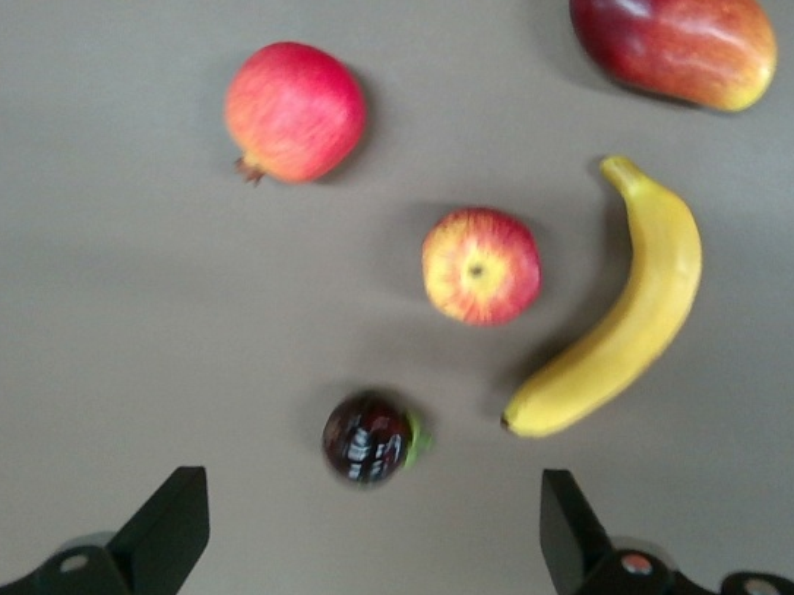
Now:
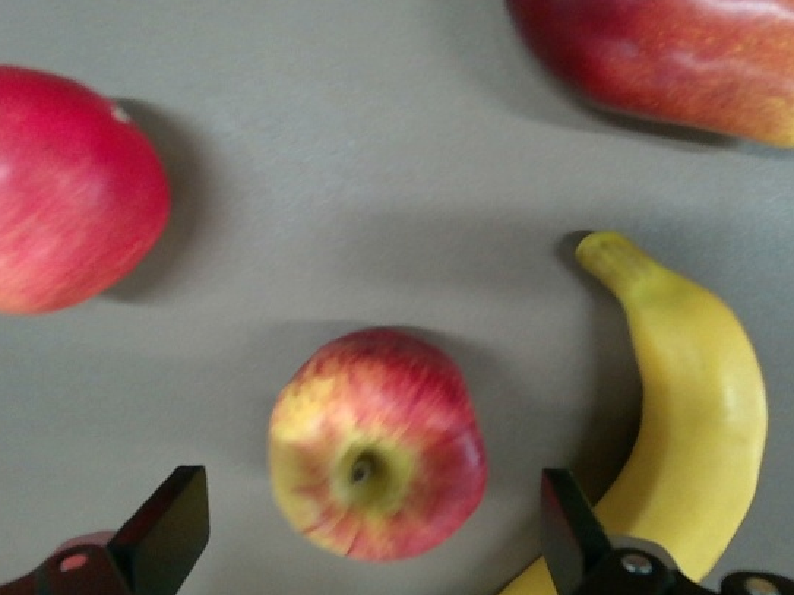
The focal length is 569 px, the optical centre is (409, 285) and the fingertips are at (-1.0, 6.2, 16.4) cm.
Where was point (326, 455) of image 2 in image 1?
[460, 261]
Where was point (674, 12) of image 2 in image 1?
[663, 33]
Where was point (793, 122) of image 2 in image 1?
[726, 96]
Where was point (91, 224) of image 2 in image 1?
[341, 132]
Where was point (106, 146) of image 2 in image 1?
[351, 90]
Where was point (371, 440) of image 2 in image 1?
[484, 255]
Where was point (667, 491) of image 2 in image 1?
[641, 303]
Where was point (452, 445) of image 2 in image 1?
[525, 262]
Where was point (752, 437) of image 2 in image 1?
[691, 276]
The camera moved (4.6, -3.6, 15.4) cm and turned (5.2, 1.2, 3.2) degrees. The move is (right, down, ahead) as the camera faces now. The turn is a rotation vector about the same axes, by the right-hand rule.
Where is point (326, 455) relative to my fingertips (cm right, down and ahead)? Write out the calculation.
In image 1: (460, 261)
Lens distortion: small
Corrected for the turn = (460, 261) rotated by (-5.2, -1.2, -3.2) degrees = (448, 310)
Parallax in y = 310 − 455 = -145 px
Pixels from centre = 310 − 285 = 25 px
Depth = (focal length × move down − pixels from centre × move ahead) ÷ parallax = (569 × (-3.6) − 25 × 15.4) ÷ (-145) = (-2048.4 − 385) ÷ (-145) = -2433.4 ÷ (-145) = 16.8 cm
Right of the camera = (x − centre x) × depth ÷ focal length = (326 − 409) × 16.8 ÷ 569 = -2.5 cm
Down from the camera = (y − centre y) × depth ÷ focal length = (455 − 285) × 16.8 ÷ 569 = 5.0 cm
From the fingertips = (right, down, depth) − fingertips = (-2.5, 5.0, 16.8) − (-1.0, 6.2, 16.4) = (-1.5, -1.2, 0.4) cm
Would the fingertips close on that exact spot? maybe
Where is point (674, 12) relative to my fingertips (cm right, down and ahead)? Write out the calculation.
In image 1: (663, 33)
Lens distortion: small
Corrected for the turn = (663, 33) rotated by (-5.2, -1.2, -3.2) degrees = (628, 82)
Parallax in y = 82 − 12 = 70 px
Pixels from centre = 82 − 285 = -203 px
Depth = (focal length × move down − pixels from centre × move ahead) ÷ parallax = (569 × (-3.6) − (-203) × 15.4) ÷ 70 = (-2048.4 − (-3126.2)) ÷ 70 = 1077.8 ÷ 70 = 15.4 cm
Right of the camera ≈ 7.3 cm
Down from the camera ≈ -7.5 cm
From the fingertips = (right, down, depth) − fingertips = (7.3, -7.5, 15.4) − (-1.0, 6.2, 16.4) = (8.3, -13.7, -1.0) cm
Would the fingertips close on that exact spot? no
